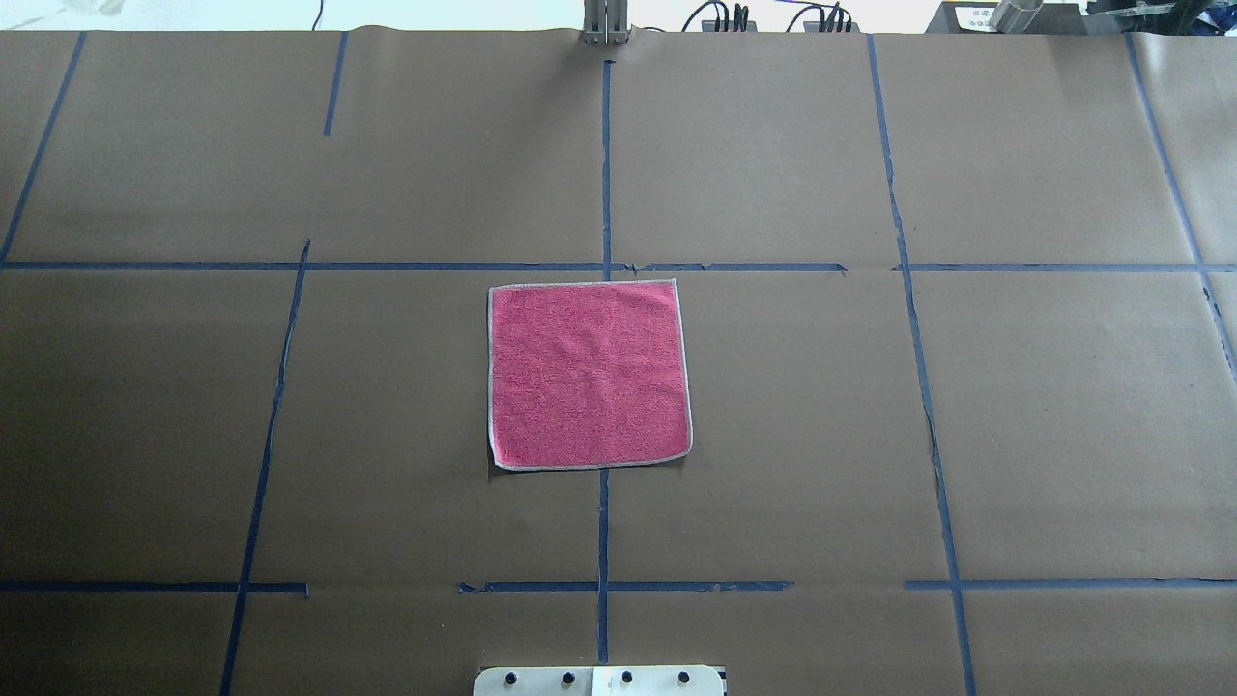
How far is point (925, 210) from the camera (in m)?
0.933
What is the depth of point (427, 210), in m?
0.928
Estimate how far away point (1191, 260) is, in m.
0.904
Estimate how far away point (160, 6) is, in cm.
119.0
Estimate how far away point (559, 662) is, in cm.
72.5
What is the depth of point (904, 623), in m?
0.743
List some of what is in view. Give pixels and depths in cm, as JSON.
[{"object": "grey metal post", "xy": [606, 22], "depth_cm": 99.1}]
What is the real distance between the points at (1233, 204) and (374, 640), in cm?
124.6
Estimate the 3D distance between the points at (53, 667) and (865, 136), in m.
1.178
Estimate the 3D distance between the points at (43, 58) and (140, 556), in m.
0.785
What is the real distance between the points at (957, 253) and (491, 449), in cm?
66.1
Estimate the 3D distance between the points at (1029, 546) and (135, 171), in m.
1.250
